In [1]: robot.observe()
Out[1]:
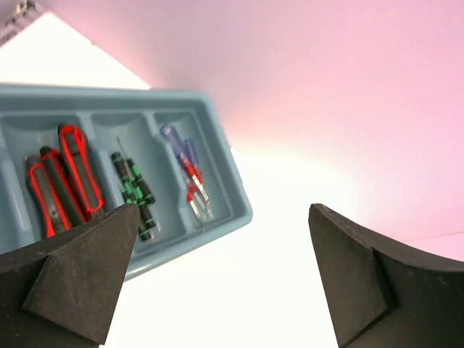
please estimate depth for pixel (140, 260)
40.1 centimetres.
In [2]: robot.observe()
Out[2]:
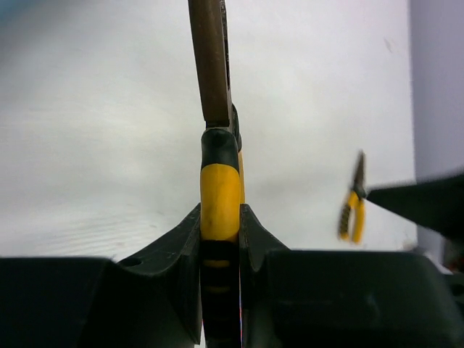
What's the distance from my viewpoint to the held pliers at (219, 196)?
10.8 centimetres.
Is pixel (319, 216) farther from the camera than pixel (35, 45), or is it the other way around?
Pixel (319, 216).
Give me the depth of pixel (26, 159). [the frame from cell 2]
24.2 centimetres.
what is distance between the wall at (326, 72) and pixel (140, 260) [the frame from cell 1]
45.4 centimetres.
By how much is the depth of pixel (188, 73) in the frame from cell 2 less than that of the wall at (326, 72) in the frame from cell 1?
20.2 centimetres.
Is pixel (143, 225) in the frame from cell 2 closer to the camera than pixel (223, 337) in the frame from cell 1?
Yes.
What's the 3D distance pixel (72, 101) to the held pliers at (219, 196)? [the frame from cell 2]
22.4 centimetres.
